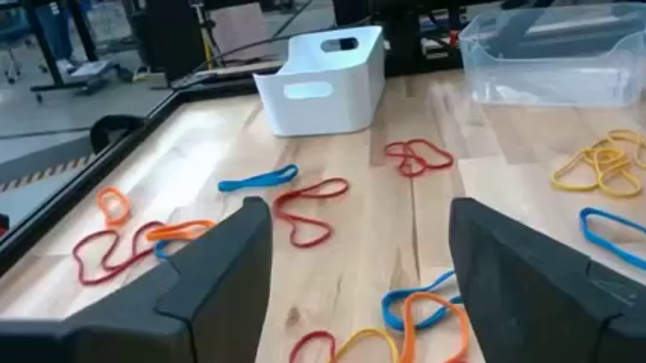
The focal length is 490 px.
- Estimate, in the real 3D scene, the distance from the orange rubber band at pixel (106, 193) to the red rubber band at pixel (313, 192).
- 0.239 m
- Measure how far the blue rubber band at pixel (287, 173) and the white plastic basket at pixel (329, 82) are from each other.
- 0.118 m
